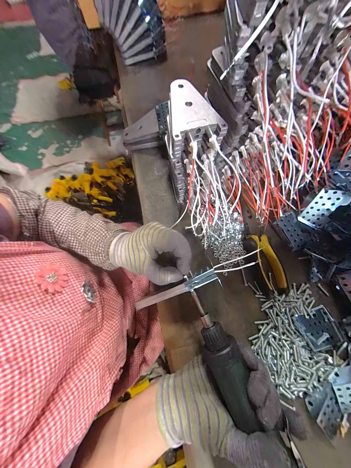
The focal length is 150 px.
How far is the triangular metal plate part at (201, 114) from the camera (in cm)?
18.9
